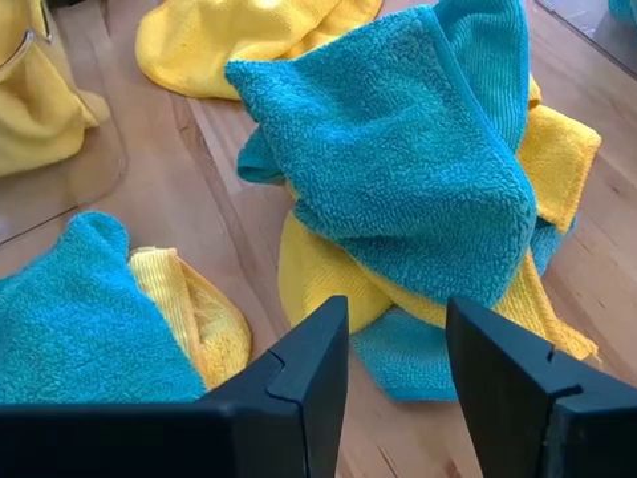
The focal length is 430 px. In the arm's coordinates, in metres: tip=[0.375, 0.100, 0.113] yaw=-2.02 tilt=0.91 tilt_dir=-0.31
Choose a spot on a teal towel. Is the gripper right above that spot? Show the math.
Teal towel: pixel (394, 159)
Going straight down, the gripper lands at: (423, 394)
Error right in the image ≈ -0.004 m
Error up in the image ≈ 0.086 m
Image right, in the arm's axes = (cos(yaw), sin(yaw)) = (cos(-2.02), sin(-2.02)) = (-0.434, -0.901)
Image up, in the arm's axes = (-sin(yaw), cos(yaw)) = (0.901, -0.434)
Move = error right · image right + error up · image up = -0.004 · (-0.434, -0.901) + 0.086 · (0.901, -0.434) = (0.079, -0.034) m
Goal = tip + move = (0.375, 0.100) + (0.079, -0.034) = (0.454, 0.066) m
Length of the move = √(0.079² + (-0.034)²) = 0.086 m
Lined up (within 0.02 m)? 0.086 ≥ 0.02, so no
